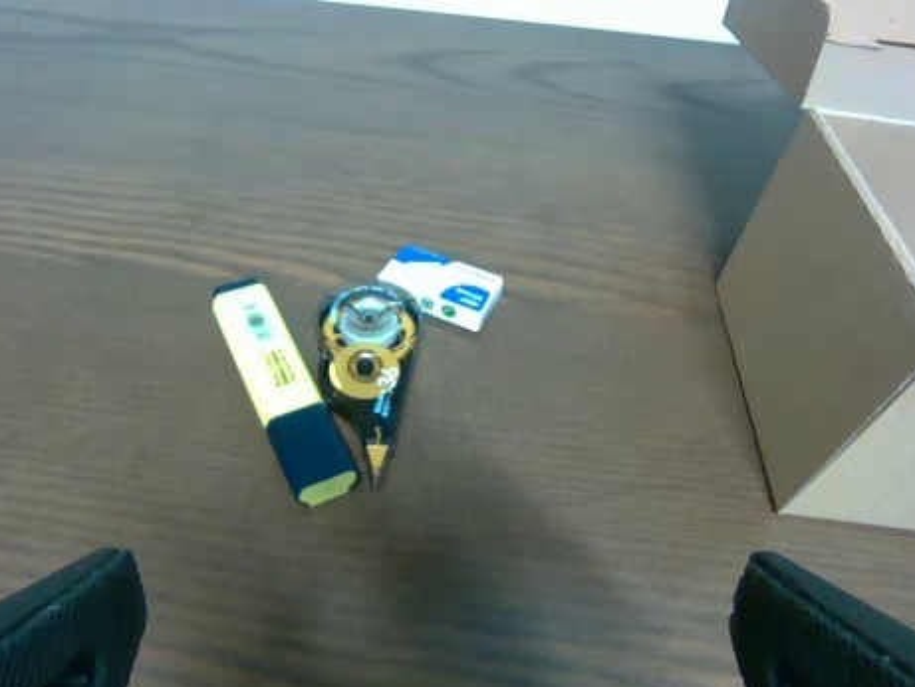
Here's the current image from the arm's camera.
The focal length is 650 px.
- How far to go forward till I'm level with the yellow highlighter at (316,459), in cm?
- Something like 12.4 centimeters.
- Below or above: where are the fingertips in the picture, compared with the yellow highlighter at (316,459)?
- In the picture, the fingertips are below the yellow highlighter at (316,459).
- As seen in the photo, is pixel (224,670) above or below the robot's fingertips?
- In the photo, pixel (224,670) is below the robot's fingertips.
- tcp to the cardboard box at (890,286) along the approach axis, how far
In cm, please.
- The cardboard box at (890,286): 12.1 centimeters.
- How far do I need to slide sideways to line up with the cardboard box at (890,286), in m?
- Estimate: 0.145 meters to the right.
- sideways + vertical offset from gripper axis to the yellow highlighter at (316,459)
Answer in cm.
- The gripper should go 4.2 centimeters to the left and 6.5 centimeters down.
